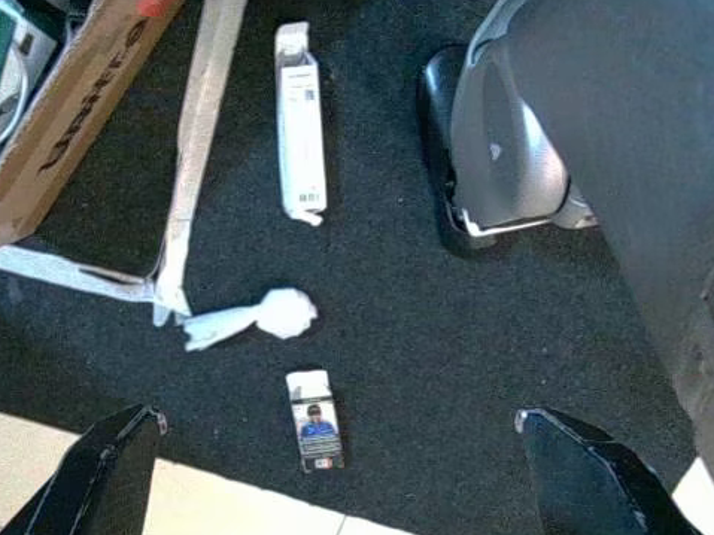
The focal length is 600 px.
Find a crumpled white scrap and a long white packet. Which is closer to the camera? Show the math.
Crumpled white scrap: at (254, 315), depth ≈ 62.1 cm
Long white packet: at (297, 118), depth ≈ 54.2 cm
Compare the depths: 54.2 < 62.1
Answer: long white packet
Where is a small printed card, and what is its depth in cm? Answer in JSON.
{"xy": [315, 419], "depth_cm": 67.0}
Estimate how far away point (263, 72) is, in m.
0.546
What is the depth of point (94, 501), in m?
0.077
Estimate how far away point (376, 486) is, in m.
0.730
